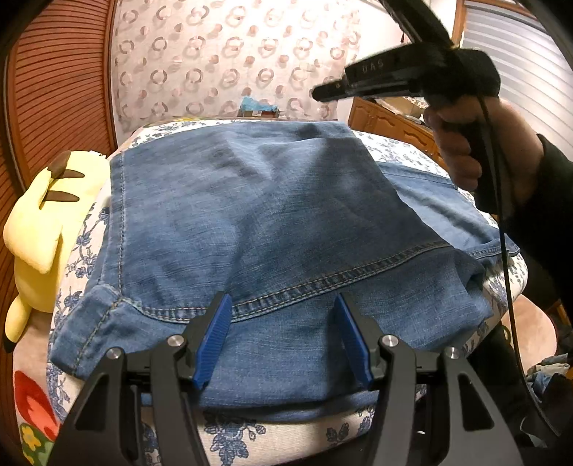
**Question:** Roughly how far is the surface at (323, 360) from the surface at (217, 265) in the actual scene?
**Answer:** Approx. 7.8 centimeters

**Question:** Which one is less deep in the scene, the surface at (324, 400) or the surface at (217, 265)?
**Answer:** The surface at (324, 400)

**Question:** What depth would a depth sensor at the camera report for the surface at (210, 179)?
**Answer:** Approx. 17.1 centimeters

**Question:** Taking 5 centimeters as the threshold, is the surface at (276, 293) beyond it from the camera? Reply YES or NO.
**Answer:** YES

